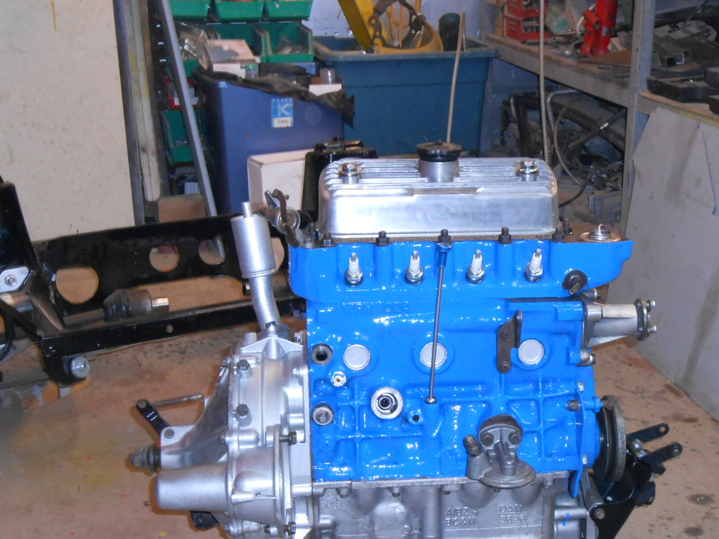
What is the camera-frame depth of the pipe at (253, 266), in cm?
152.2
